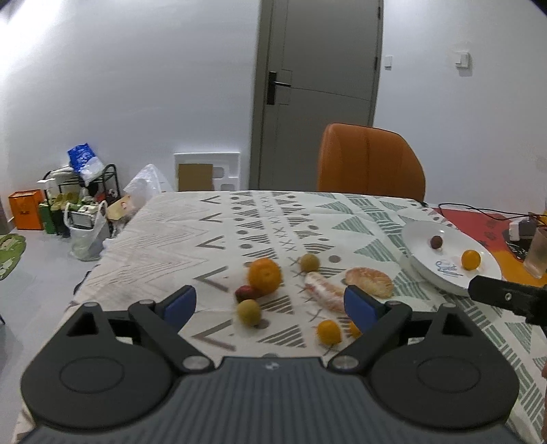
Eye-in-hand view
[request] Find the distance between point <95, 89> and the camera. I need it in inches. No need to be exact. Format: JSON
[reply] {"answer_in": 51}
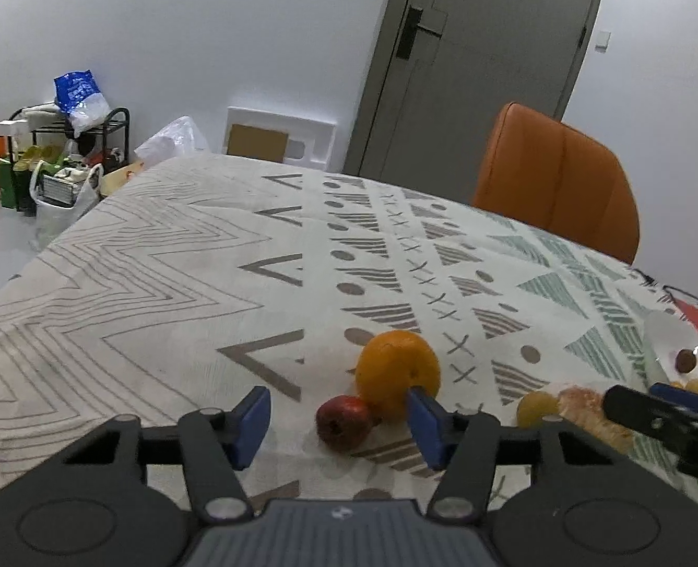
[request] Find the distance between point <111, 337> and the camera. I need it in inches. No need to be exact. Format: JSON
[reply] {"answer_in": 7}
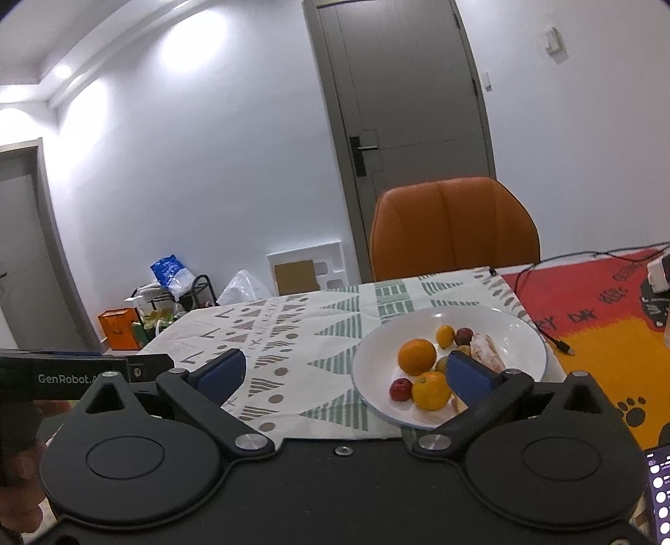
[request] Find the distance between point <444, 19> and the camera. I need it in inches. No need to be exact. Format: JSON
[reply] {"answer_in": 51}
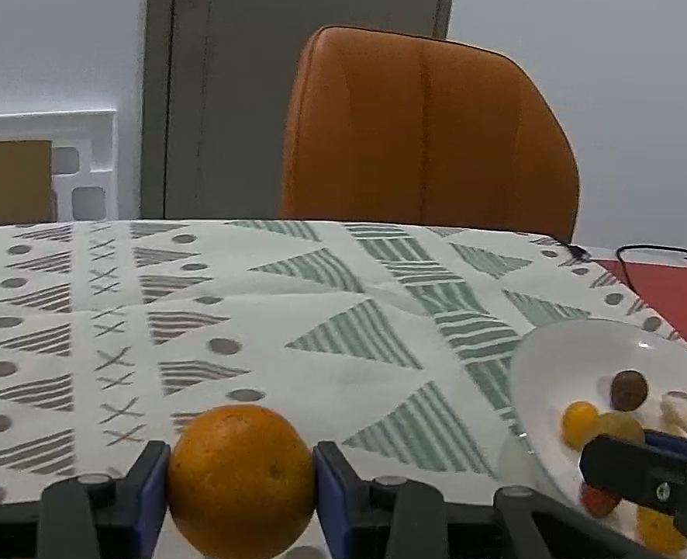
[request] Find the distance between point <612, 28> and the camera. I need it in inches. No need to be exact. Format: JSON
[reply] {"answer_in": 42}
